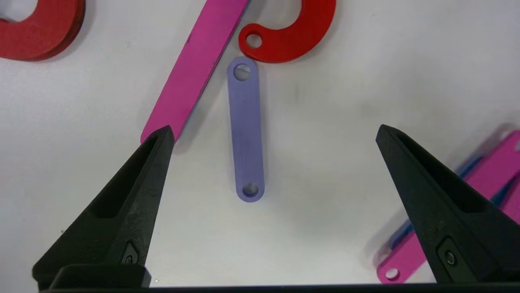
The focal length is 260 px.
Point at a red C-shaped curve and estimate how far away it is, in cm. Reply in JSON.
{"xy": [292, 36], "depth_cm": 15.2}
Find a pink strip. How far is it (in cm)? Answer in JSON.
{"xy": [195, 69], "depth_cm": 15.0}
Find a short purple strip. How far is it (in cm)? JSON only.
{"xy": [245, 130], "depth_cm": 16.1}
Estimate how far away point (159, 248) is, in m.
0.175
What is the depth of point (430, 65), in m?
0.164
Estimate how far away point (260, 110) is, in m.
0.164
